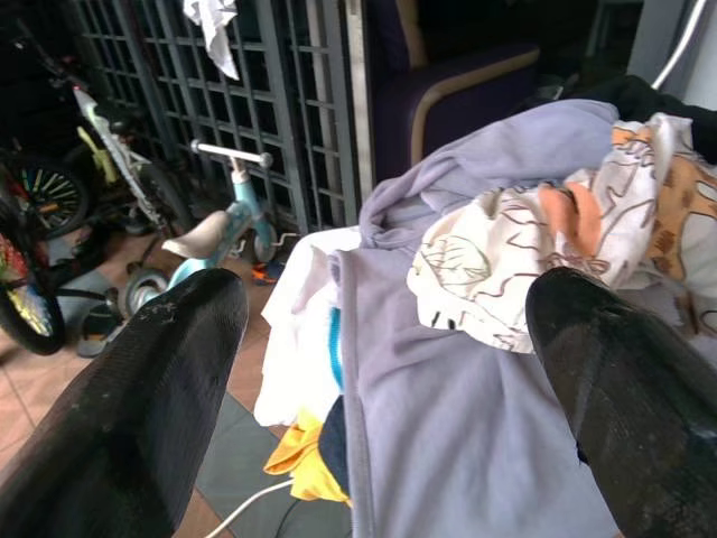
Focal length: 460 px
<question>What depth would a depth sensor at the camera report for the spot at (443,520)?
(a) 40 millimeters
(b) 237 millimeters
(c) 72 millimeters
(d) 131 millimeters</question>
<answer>b</answer>
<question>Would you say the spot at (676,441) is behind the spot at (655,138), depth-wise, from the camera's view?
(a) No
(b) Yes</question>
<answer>a</answer>
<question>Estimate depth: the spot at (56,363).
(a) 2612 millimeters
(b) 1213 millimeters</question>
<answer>b</answer>
